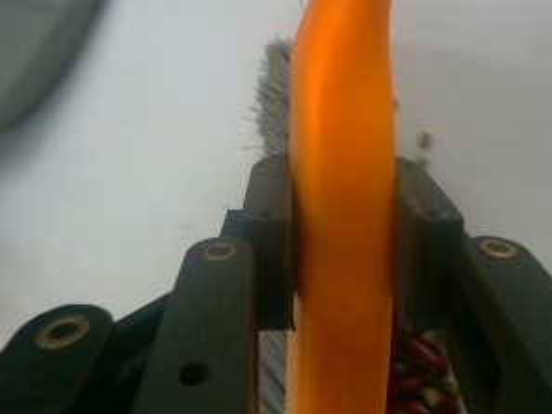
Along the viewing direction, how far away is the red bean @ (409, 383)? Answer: 131 millimetres
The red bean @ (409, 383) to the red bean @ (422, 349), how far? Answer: 12 millimetres
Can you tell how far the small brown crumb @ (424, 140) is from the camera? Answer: 144 millimetres
